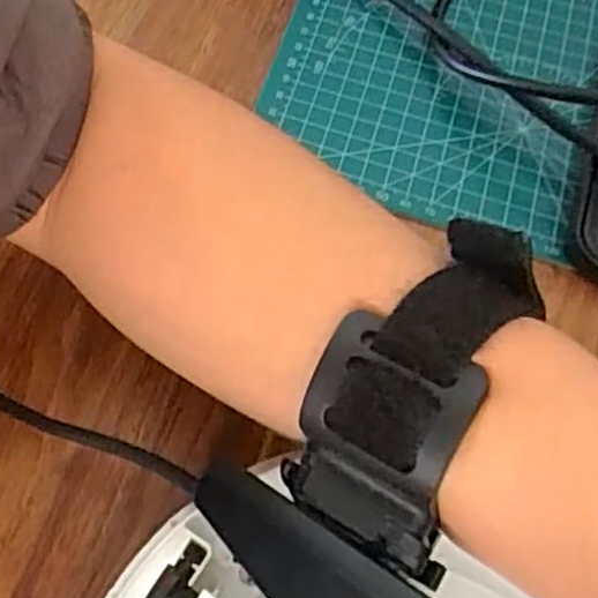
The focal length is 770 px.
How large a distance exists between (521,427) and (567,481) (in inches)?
0.50

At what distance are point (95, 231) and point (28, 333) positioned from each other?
8.0 cm

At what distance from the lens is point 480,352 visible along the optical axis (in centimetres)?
18.2

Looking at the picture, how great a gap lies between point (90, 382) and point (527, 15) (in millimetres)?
268

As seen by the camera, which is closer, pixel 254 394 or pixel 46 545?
pixel 254 394

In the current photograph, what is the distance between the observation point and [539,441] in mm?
172

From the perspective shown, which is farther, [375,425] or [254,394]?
[254,394]

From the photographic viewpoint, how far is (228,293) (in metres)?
0.200

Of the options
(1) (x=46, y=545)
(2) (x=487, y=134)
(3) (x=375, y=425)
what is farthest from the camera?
(2) (x=487, y=134)

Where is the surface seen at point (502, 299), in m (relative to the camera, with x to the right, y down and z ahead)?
(0.046, -0.001, 0.190)

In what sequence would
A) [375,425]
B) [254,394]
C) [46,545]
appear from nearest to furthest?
[375,425] < [254,394] < [46,545]

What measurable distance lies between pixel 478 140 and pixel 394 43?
6.1 centimetres

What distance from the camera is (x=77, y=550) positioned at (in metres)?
0.260

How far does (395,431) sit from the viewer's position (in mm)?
182

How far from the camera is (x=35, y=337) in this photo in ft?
0.935

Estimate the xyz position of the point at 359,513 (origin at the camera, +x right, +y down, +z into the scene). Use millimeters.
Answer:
(14, 52, 201)

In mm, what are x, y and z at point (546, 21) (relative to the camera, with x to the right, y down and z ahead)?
(116, -133, 379)

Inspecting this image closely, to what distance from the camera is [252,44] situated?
35.2 cm

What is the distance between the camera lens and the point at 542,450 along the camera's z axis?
0.171 metres

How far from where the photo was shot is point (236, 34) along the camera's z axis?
35.4 centimetres

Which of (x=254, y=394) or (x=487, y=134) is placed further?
(x=487, y=134)

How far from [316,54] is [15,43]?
19.2 centimetres
